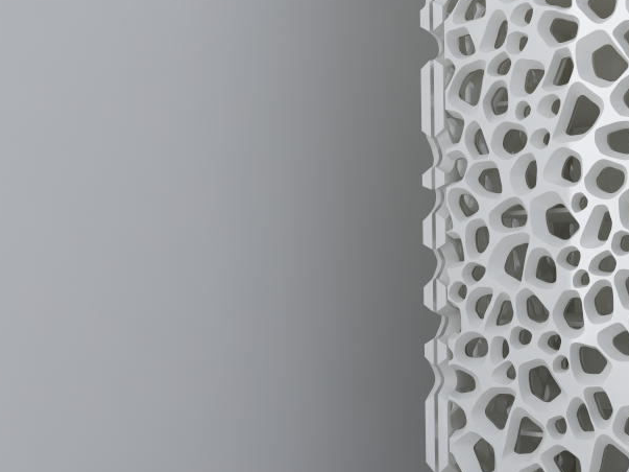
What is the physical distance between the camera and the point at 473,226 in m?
4.01

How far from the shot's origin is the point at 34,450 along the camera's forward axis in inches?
150

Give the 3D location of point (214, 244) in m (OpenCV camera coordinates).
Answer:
(-0.48, 0.05, 4.58)

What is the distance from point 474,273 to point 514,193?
0.42 m

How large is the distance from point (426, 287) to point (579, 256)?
3.25ft

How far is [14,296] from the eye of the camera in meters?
3.79

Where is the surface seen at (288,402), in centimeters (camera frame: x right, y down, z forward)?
(-14, 89, 492)

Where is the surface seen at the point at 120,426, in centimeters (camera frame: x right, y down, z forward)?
(-85, 84, 413)

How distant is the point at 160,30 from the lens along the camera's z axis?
14.4 ft

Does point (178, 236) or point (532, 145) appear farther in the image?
point (178, 236)

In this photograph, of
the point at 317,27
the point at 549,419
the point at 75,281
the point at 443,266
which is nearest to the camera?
the point at 549,419

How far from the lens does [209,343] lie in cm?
453

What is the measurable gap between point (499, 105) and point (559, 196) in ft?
1.89

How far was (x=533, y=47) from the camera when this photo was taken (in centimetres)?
381

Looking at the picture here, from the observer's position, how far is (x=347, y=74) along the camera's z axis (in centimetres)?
540

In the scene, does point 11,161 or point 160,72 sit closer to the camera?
point 11,161

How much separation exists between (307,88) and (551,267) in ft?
5.39

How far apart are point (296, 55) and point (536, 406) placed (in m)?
2.36

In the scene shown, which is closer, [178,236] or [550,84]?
[550,84]

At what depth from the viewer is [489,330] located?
392cm

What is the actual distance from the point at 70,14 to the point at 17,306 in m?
1.24

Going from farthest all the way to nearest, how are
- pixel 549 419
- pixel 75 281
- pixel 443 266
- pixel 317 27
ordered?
pixel 317 27, pixel 443 266, pixel 75 281, pixel 549 419

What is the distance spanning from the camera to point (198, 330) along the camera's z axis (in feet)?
14.7
